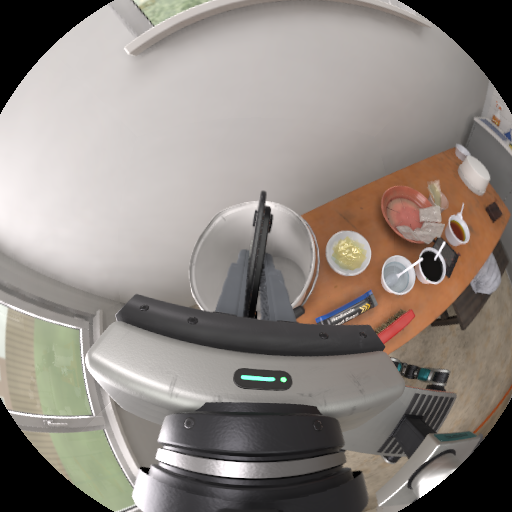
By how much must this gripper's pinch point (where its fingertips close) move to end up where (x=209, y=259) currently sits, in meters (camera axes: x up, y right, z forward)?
(-0.004, -0.119, 0.240)

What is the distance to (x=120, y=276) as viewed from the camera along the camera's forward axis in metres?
0.824

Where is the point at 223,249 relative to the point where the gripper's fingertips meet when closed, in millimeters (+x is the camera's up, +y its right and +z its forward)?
(24, -88, 275)

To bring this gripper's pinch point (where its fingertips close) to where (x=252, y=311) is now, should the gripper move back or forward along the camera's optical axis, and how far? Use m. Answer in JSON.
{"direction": "back", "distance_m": 0.042}

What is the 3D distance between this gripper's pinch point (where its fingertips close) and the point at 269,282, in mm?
74

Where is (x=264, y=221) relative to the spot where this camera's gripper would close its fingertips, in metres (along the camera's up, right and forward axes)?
(0.040, 0.010, -0.036)

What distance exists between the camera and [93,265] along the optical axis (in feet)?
2.163

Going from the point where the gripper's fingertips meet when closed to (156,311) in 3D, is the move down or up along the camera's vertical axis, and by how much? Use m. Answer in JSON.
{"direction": "down", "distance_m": 0.019}

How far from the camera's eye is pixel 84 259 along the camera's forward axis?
0.598m

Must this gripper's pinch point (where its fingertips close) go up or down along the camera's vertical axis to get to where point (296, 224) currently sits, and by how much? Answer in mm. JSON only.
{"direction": "up", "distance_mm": 72}

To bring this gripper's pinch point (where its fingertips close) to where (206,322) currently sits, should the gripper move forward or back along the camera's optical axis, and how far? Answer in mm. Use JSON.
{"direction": "back", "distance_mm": 140}

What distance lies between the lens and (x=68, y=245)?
0.486 m

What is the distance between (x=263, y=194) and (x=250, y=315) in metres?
0.119

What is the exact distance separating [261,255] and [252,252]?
1.5 centimetres

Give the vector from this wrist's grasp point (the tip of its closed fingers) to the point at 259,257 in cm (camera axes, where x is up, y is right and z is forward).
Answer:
(0.4, 0.5, -3.9)

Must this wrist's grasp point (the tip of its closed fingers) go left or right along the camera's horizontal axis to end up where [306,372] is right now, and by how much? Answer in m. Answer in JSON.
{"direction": "right", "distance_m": 0.019}

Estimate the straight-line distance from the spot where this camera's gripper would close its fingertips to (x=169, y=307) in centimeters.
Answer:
14.3

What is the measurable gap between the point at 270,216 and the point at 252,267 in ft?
0.184

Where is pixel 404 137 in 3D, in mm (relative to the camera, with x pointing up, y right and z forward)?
(652, 818, 563)

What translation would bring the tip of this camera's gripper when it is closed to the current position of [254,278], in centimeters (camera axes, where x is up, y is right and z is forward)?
(-1.6, 0.0, -4.0)
